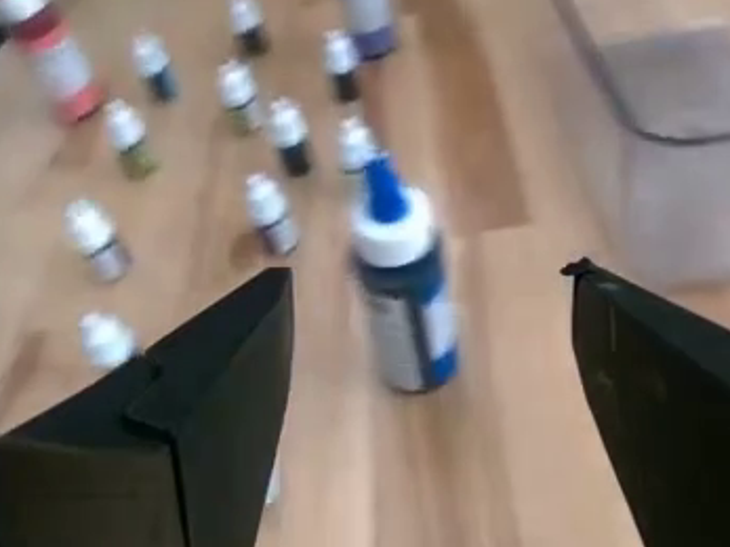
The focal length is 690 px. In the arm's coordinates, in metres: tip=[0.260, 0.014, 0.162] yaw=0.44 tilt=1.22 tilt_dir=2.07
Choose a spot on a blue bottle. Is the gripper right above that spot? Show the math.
Blue bottle: pixel (402, 285)
Where the gripper would land: below the image
Offset right in the image ≈ -0.018 m
Offset up in the image ≈ 0.089 m
Image right, in the arm's axes = (cos(yaw), sin(yaw)) = (cos(0.44), sin(0.44)) = (0.905, 0.426)
Image up, in the arm's axes = (-sin(yaw), cos(yaw)) = (-0.426, 0.905)
Move = offset right · image right + offset up · image up = -0.018 · (0.905, 0.426) + 0.089 · (-0.426, 0.905) = (-0.054, 0.073) m
Target = tip + move = (0.260, 0.014) + (-0.054, 0.073) = (0.206, 0.087) m
Distance to move = √((-0.054)² + 0.073²) = 0.091 m
Lined up (within 0.02 m)? 0.091 ≥ 0.02, so no
